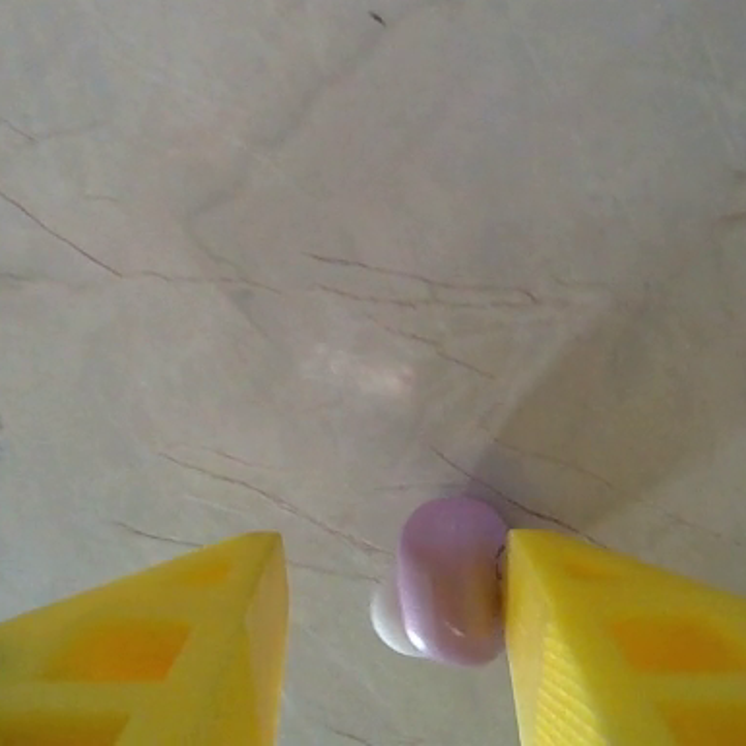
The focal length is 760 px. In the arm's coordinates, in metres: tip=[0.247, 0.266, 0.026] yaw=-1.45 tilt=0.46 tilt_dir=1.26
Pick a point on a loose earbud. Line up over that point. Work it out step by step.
Loose earbud: at (454, 584)
Spot straight below the gripper: (418, 533)
Offset right in the picture ≈ 0.005 m
Offset up in the picture ≈ -0.005 m
Picture right, in the arm's axes = (cos(yaw), sin(yaw)) = (cos(-1.45), sin(-1.45)) = (0.121, -0.993)
Picture up, in the arm's axes = (-sin(yaw), cos(yaw)) = (0.993, 0.121)
Move = offset right * picture right + offset up * picture up = 0.005 * (0.121, -0.993) + (-0.005) * (0.993, 0.121) = (-0.004, -0.006) m
Target = tip + move = (0.247, 0.266) + (-0.004, -0.006) = (0.243, 0.260) m
Distance to move = sqrt((-0.004)^2 + (-0.006)^2) = 0.007 m
Lined up already (within 0.02 m)? 0.007 < 0.02, so yes
